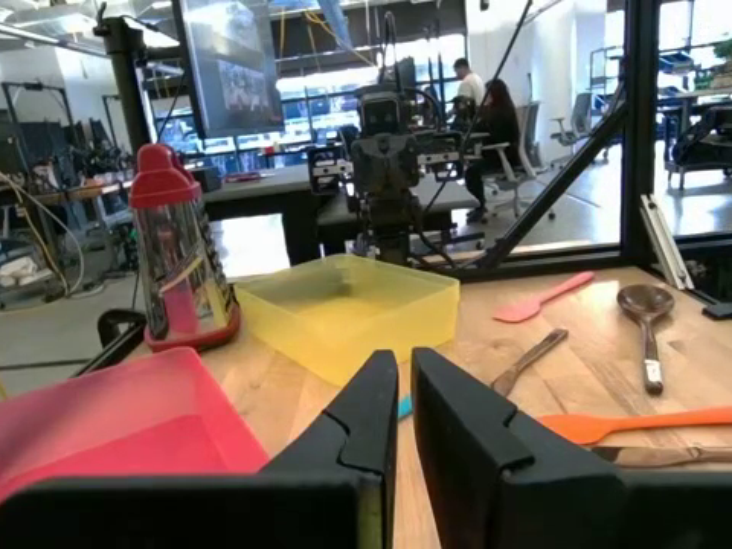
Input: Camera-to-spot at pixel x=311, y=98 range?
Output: 410.9 cm
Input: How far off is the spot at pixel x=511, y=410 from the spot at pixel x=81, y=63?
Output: 627.4 cm
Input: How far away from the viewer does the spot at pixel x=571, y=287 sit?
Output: 67.9 cm
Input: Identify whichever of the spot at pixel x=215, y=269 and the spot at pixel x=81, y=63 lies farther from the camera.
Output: The spot at pixel x=81, y=63
